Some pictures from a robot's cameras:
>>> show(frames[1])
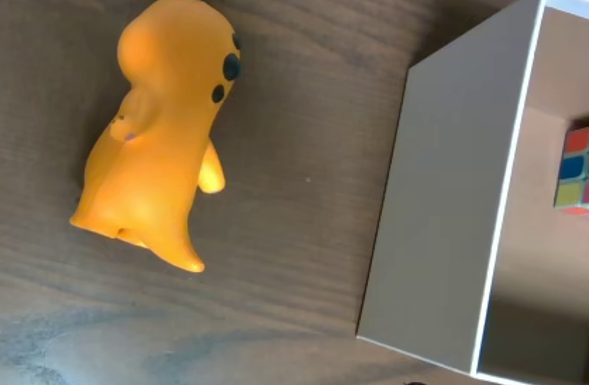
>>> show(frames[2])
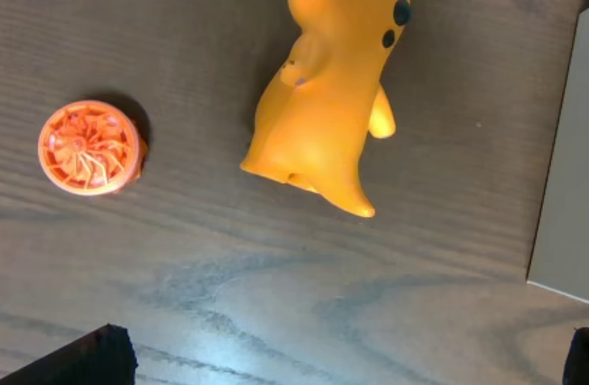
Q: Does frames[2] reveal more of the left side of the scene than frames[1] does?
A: yes
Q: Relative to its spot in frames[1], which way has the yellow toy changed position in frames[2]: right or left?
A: right
